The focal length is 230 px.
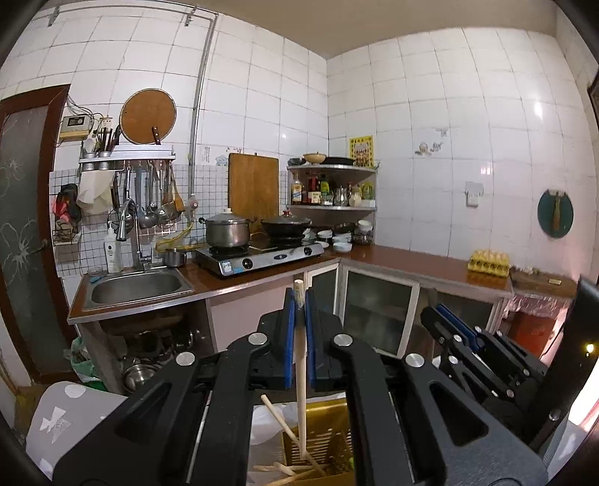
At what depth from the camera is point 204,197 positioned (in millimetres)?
1383

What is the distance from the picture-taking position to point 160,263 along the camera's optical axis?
1.176m

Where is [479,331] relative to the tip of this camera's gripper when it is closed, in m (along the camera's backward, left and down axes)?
(-0.003, -0.147, 0.041)

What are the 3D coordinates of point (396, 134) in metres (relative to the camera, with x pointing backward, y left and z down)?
(-1.657, -0.803, -0.858)

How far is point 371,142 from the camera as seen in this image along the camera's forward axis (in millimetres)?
1836

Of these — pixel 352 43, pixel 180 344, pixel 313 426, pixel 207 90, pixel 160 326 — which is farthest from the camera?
pixel 352 43

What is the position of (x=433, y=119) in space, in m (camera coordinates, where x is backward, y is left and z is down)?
(-1.402, -1.039, -0.925)

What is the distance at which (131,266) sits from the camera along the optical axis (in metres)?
1.083

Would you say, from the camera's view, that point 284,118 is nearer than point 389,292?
No

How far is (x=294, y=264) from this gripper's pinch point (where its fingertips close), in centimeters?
117.9

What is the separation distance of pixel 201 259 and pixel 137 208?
1.555ft

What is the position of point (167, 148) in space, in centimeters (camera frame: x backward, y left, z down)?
(-113.5, 77.9, -53.2)

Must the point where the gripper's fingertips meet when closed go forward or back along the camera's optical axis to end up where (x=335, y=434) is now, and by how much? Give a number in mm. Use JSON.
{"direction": "forward", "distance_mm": 80}

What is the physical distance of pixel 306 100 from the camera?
1895 mm

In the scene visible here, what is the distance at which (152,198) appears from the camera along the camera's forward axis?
1.119 m

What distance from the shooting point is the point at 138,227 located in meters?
1.037

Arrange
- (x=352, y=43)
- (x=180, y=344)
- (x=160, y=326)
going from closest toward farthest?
(x=160, y=326) < (x=180, y=344) < (x=352, y=43)

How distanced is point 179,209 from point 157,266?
0.356 meters

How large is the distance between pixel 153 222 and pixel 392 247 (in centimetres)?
174.4

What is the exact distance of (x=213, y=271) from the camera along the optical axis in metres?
1.058

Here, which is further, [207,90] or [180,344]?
[207,90]

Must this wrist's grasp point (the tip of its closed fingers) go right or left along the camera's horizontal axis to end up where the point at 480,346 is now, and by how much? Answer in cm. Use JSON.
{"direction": "right", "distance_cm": 13.8}

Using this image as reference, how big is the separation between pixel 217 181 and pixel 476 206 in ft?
5.936

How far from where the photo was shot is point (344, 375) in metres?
0.062

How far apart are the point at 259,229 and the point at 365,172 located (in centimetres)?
99.6

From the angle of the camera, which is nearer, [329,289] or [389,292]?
[389,292]

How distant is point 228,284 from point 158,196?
27.18 inches
